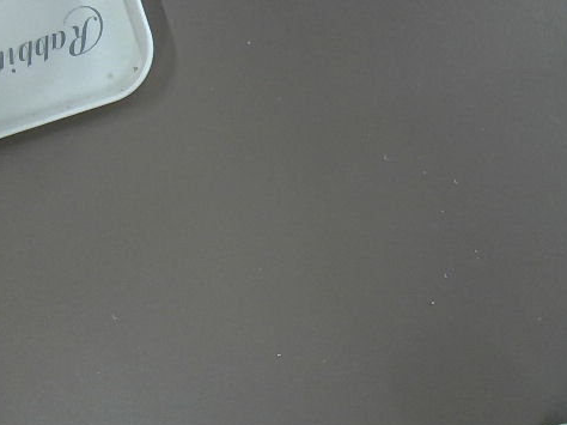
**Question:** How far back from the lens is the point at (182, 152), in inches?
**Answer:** That's 14.0 inches.

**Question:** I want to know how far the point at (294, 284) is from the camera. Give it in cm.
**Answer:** Depth: 37.0 centimeters.

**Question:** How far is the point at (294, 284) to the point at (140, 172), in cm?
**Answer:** Around 12.4 centimeters, point to point.

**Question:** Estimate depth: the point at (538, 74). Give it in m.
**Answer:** Roughly 0.341 meters.

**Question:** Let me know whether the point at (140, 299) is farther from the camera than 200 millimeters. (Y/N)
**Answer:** Y

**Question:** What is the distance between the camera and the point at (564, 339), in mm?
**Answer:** About 371 millimeters from the camera.

